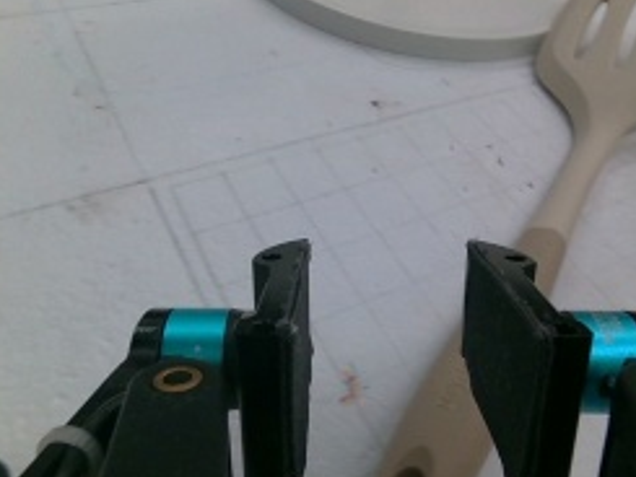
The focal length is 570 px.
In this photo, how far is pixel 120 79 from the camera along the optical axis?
0.25 metres

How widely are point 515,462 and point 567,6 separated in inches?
11.17

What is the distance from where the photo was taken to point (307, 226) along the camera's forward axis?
0.655 ft

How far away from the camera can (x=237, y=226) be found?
0.644ft

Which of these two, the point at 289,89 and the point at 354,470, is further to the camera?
the point at 289,89

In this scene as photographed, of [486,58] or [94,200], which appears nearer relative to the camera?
[94,200]

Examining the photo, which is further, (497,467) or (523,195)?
(523,195)

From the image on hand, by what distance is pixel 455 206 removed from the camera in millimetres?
214

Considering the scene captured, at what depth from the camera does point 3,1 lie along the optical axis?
0.28m

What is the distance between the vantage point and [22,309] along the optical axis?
16.7 centimetres

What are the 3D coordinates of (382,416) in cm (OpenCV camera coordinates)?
(1.8, 5.0, 15.5)

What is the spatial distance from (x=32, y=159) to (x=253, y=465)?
0.17 metres

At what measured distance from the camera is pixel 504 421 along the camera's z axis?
8.3cm

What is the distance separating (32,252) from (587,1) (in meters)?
0.28

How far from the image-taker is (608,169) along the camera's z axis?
0.781 ft

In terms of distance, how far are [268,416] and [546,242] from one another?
15.4cm

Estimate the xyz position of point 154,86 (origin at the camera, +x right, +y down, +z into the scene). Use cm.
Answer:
(-6.9, -6.4, 24.4)

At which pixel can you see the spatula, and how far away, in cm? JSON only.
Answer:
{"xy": [577, 172], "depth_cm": 23.2}
